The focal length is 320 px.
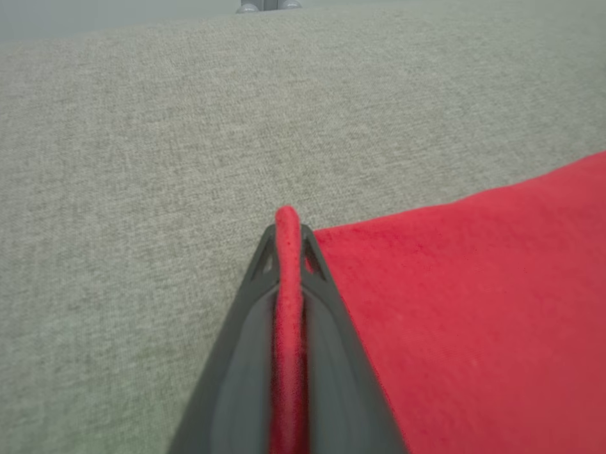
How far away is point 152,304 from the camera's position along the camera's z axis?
8.7 cm

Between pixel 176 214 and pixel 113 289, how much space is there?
0.030 m

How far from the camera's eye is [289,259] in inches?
3.25

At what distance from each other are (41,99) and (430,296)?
17.4cm

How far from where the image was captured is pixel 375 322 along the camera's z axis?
9.0 cm

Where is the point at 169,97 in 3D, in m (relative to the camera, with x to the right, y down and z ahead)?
(-0.059, -0.058, 0.133)

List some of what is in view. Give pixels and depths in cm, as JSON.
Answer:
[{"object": "red hem", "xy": [288, 278], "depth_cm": 7.9}]

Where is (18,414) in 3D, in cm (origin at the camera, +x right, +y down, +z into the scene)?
(-7.0, 4.7, 7.0)

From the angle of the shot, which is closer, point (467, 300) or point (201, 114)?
point (467, 300)

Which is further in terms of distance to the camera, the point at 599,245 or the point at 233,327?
the point at 599,245

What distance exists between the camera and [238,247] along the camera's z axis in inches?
3.93

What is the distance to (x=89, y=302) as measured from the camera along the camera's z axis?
85 mm

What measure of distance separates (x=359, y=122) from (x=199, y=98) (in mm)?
72

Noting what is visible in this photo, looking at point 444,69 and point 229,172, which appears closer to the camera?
point 229,172

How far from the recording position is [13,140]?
0.366ft

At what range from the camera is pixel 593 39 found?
217mm

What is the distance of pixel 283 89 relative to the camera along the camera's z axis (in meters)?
0.144

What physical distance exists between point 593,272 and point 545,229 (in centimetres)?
1.9
